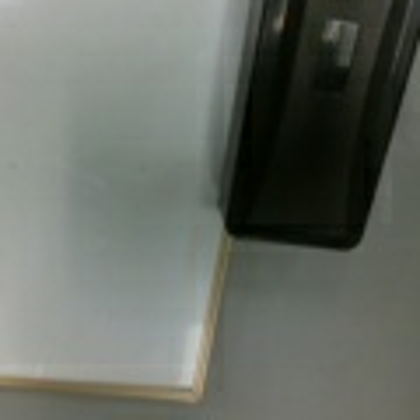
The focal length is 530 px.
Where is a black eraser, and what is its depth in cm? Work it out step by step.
Position in the image: (306, 131)
Opposite edges: (245, 100), (389, 132)
Size in pixels = sqrt((389 - 245)^2 + (132 - 100)^2) = 148 px
Actual size ≈ 4.7 cm
Distance = focal length * actual size / size in pixels = 530 * 4.7 / 148 = 16.8 cm
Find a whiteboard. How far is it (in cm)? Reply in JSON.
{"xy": [106, 176], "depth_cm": 19.8}
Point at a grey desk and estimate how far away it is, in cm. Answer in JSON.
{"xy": [334, 334], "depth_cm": 24.7}
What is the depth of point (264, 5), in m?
0.153
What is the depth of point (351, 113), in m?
0.166
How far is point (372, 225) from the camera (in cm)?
22.6
